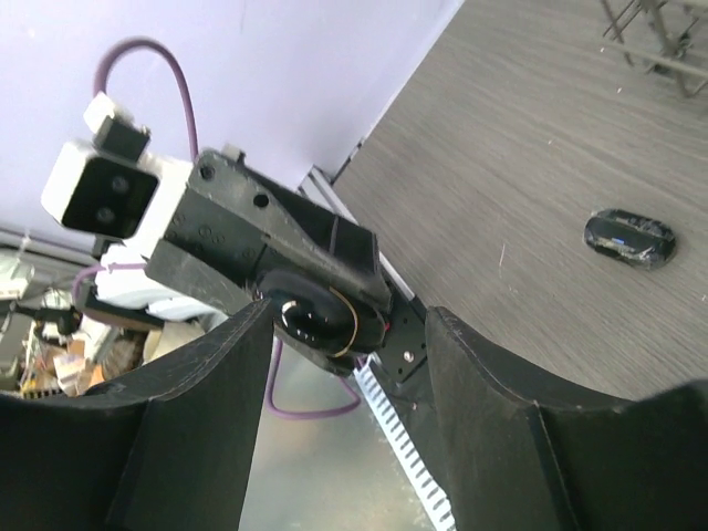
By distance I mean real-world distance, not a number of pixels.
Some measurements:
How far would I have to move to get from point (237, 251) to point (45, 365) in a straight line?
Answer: ~355.4 centimeters
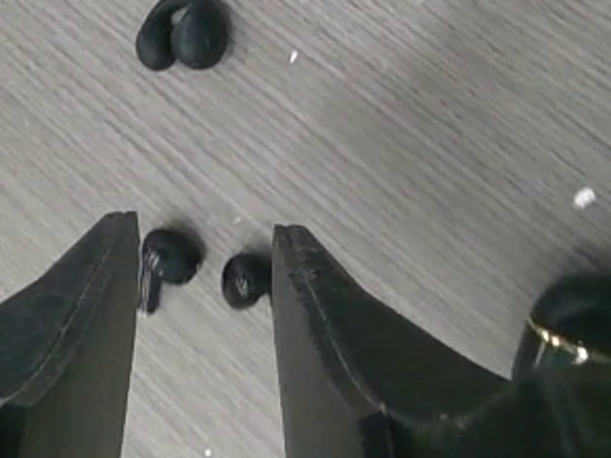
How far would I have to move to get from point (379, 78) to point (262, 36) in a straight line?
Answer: ~3.4 centimeters
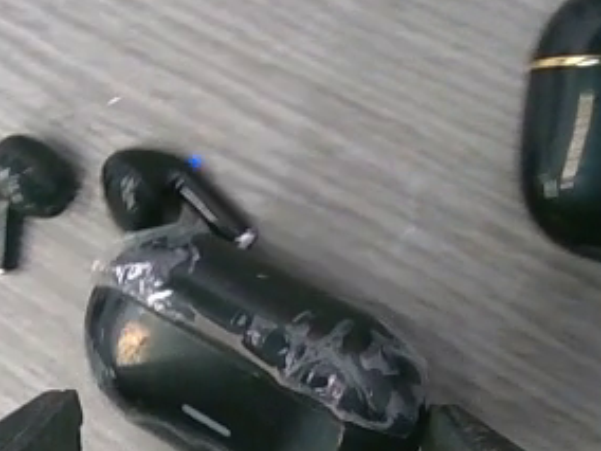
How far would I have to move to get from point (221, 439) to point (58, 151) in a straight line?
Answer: ~7.5 centimeters
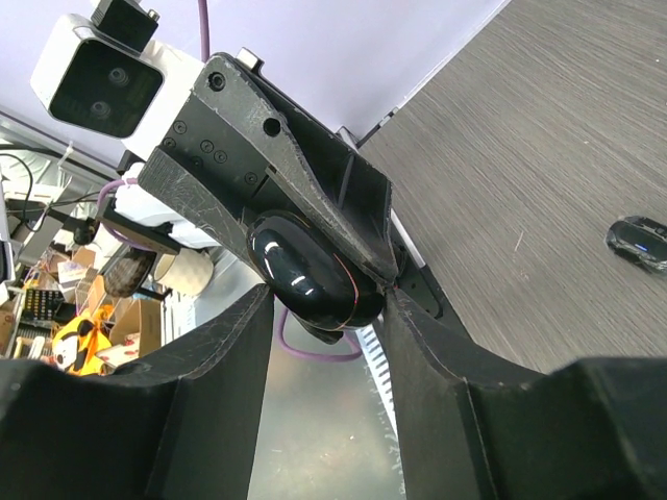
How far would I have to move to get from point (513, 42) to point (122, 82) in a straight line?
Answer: ~53.1 centimeters
